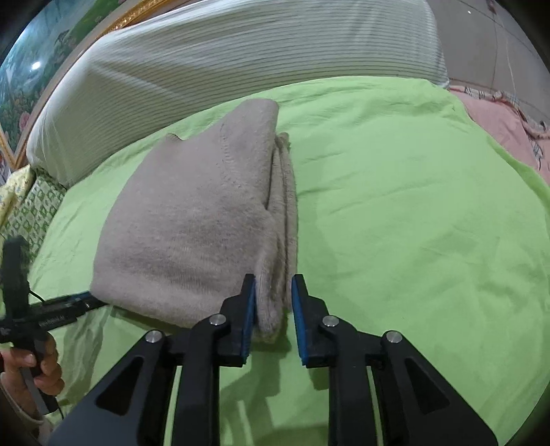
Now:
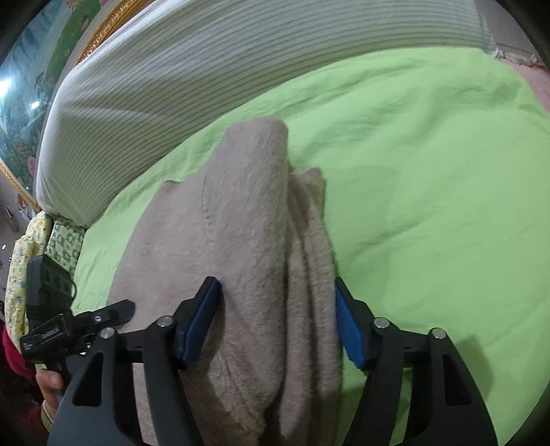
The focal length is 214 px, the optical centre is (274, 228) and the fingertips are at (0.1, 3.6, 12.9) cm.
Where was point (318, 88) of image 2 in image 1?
[295, 95]
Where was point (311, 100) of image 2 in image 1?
[289, 101]
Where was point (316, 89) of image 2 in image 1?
[294, 95]
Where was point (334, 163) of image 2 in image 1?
[297, 135]
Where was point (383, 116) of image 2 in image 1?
[332, 113]
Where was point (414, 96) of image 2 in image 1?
[355, 103]
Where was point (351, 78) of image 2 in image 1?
[319, 91]
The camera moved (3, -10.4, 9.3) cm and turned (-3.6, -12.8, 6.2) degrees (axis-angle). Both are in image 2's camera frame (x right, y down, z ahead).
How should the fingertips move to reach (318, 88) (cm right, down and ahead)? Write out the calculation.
Same point in image 1: (295, 95)
Lens distortion: too large to triangulate
Estimated depth ≈ 22.4 cm
Right of the camera ≈ 5.6 cm
Down from the camera ≈ -17.8 cm
From the fingertips = (right, down, depth) - fingertips = (5.6, -17.8, 22.4) - (0.1, 3.6, 12.9) = (5.5, -21.4, 9.5) cm
Between the fingers? no
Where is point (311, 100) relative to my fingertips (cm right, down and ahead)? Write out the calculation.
Same point in image 1: (289, 101)
Lens distortion: too large to triangulate
Estimated depth ≈ 22.4 cm
Right of the camera ≈ 4.4 cm
Down from the camera ≈ -15.7 cm
From the fingertips = (right, down, depth) - fingertips = (4.4, -15.7, 22.4) - (0.1, 3.6, 12.9) = (4.3, -19.3, 9.5) cm
Between the fingers? no
